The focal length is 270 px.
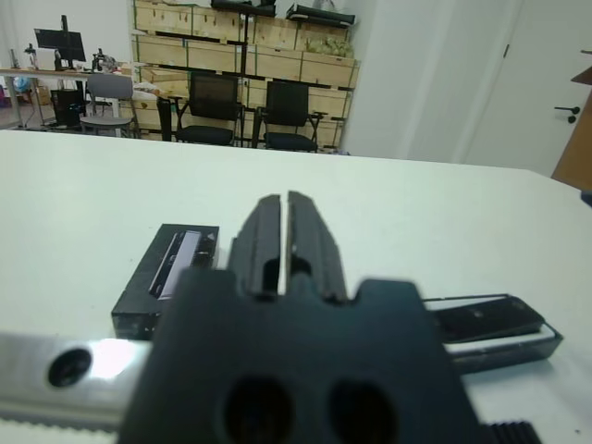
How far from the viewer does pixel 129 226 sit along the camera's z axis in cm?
30.6

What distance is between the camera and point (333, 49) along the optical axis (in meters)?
2.788

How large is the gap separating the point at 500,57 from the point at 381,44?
1.065 meters

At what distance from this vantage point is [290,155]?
26.32 inches

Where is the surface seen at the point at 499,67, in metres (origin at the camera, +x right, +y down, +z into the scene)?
(1.979, -1.405, 2.403)

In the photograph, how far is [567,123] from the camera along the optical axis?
1813mm

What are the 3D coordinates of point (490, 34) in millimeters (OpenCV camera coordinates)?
(1849, -1654, 2329)

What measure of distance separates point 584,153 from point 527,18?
1.325m

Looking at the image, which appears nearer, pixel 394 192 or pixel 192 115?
pixel 394 192

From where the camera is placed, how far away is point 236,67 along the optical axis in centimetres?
270.4

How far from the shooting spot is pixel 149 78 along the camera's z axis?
2.654 meters

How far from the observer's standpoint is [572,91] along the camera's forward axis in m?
1.782

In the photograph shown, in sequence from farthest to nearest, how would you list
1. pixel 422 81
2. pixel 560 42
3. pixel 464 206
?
pixel 422 81 > pixel 560 42 > pixel 464 206

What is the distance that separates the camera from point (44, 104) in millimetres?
3382

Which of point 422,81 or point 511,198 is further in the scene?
point 422,81

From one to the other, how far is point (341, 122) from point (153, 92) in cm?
184.3

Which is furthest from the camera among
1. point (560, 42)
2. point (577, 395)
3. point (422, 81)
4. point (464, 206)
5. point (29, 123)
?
point (29, 123)

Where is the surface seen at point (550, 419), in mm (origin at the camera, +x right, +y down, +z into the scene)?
(161, 116, 152)

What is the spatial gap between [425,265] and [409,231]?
80 millimetres

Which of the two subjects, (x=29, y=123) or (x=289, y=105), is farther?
(x=29, y=123)

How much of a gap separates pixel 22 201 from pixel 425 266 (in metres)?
0.482

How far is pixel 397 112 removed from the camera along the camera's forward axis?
8.728 feet

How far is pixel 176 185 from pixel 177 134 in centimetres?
216.4
